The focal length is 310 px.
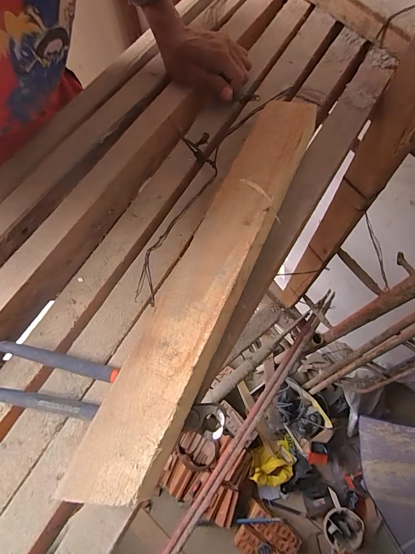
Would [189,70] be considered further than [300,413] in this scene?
No

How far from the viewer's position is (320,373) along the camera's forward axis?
2468 millimetres

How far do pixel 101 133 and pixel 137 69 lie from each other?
110 millimetres

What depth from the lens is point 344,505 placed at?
2.231 m

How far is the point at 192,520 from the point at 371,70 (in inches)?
46.26

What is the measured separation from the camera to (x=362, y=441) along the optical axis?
2274 millimetres

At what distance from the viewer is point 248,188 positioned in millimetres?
297

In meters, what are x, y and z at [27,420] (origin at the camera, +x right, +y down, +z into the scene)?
(-0.164, 0.131, 0.283)

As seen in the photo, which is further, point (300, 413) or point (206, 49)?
point (300, 413)

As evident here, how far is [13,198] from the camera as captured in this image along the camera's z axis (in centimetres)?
34.8

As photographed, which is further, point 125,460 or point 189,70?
point 189,70

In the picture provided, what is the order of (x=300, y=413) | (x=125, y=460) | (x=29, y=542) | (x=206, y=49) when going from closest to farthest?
(x=125, y=460) → (x=29, y=542) → (x=206, y=49) → (x=300, y=413)

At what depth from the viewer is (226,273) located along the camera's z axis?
261mm

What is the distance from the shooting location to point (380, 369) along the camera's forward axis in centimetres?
183.0

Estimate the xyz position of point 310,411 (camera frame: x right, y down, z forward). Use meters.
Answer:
(0.790, 1.036, 2.392)

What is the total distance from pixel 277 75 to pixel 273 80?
1.1 cm

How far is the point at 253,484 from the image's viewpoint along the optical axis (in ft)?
7.914

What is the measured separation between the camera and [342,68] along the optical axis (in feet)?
1.318

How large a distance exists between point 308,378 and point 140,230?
251.6 cm

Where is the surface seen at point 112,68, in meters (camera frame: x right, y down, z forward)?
(-0.128, -0.282, 0.420)

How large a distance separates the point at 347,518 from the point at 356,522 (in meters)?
0.064

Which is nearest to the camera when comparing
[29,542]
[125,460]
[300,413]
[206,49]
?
[125,460]

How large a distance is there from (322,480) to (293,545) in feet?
1.542
